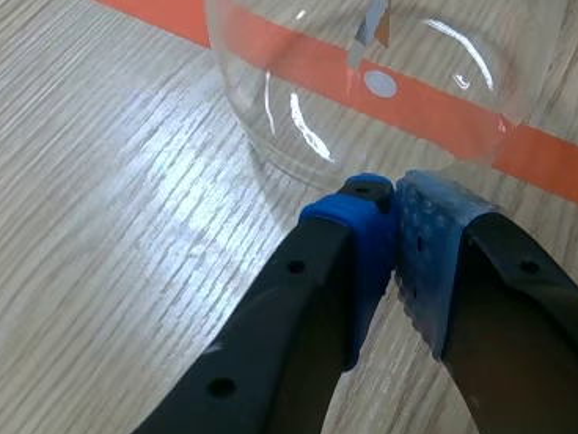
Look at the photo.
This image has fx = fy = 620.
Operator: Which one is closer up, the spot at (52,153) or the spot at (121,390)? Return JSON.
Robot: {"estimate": "spot at (121,390)"}
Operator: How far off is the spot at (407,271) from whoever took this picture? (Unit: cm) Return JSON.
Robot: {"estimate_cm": 14.4}
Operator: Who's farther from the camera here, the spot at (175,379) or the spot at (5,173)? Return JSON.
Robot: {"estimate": "spot at (5,173)"}
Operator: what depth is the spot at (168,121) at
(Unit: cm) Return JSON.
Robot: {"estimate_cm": 20.4}
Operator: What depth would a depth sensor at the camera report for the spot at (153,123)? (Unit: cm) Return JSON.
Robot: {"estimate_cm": 20.4}
